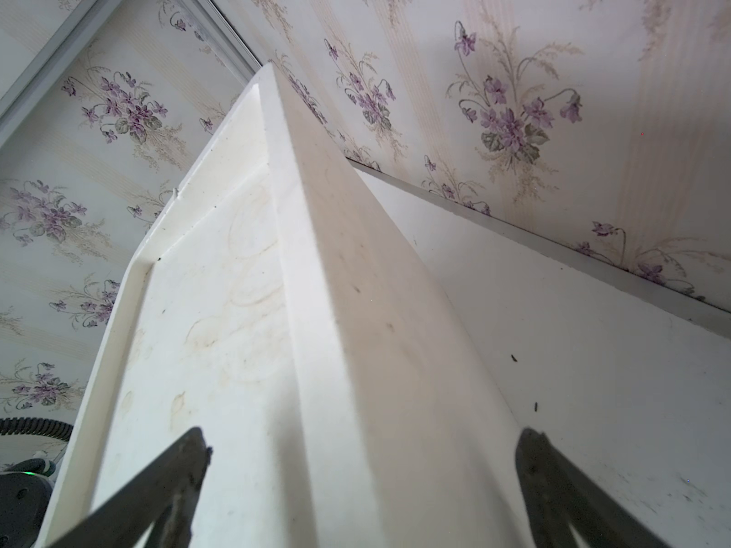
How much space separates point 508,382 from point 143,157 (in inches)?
27.68

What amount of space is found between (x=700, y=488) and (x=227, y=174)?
0.367 metres

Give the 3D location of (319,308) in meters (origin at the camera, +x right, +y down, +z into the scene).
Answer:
(-0.012, 0.008, 0.080)

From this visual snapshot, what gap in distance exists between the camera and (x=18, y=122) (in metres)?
0.450

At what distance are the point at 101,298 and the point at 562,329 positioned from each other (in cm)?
82.0

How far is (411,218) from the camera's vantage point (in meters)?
0.446

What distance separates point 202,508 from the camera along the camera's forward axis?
12.4 centimetres

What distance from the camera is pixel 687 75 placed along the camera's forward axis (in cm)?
17.1

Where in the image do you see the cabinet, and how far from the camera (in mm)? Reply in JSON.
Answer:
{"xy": [319, 285], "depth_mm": 83}

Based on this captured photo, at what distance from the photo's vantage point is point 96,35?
482mm

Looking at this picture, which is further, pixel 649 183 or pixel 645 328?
pixel 645 328

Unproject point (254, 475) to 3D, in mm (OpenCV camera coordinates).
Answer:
(-43, 72, 117)

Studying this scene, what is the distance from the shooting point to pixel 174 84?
22.15 inches

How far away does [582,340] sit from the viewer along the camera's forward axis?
278 millimetres

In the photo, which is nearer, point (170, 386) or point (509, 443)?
point (170, 386)

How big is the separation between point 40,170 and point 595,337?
82.3 centimetres

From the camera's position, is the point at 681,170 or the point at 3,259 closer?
the point at 681,170

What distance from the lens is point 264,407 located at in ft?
0.412
